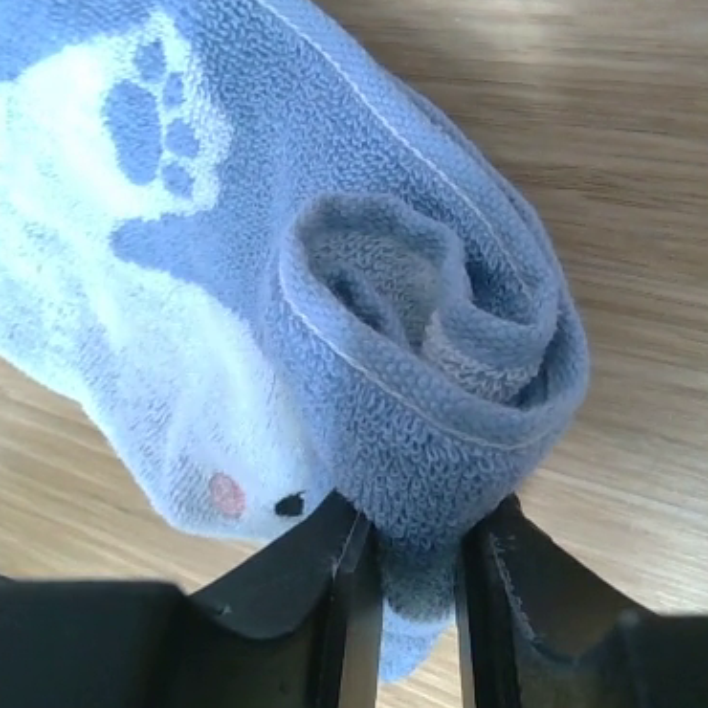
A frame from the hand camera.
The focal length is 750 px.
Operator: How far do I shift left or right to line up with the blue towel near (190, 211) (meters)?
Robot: Left: 0.051 m
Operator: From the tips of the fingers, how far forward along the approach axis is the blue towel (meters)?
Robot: 0.052 m
